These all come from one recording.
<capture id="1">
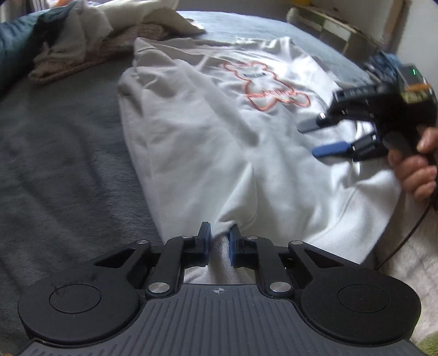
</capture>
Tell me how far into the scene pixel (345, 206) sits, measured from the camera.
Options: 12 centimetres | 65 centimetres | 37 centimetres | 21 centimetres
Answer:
21 centimetres
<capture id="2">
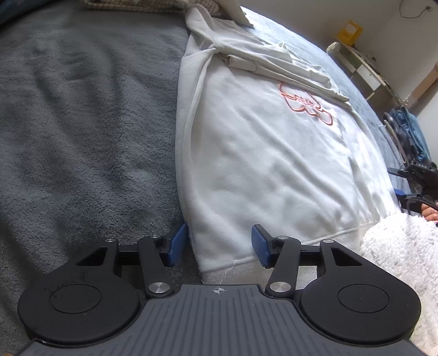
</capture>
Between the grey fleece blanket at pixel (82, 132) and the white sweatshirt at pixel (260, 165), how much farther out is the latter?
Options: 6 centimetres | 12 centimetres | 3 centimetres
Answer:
6 centimetres
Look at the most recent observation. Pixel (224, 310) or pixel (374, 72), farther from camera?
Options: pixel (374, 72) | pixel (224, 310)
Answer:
pixel (374, 72)
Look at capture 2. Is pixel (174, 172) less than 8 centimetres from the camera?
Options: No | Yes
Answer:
No
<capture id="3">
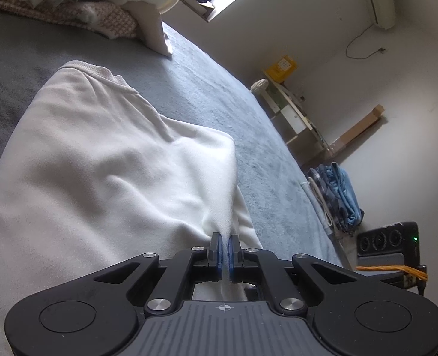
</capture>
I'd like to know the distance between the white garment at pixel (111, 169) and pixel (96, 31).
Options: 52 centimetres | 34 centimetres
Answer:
34 centimetres
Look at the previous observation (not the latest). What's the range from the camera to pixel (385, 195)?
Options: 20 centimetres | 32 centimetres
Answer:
32 centimetres
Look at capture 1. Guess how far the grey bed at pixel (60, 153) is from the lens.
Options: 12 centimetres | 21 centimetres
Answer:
21 centimetres
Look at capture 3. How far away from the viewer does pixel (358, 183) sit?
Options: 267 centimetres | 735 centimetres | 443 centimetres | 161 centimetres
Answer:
161 centimetres
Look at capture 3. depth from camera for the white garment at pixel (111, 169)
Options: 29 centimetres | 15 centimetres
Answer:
15 centimetres
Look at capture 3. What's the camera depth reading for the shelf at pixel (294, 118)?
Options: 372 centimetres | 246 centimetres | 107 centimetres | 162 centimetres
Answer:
162 centimetres
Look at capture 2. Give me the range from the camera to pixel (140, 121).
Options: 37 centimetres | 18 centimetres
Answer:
18 centimetres
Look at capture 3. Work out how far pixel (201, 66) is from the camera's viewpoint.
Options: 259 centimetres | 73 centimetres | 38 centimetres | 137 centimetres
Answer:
73 centimetres
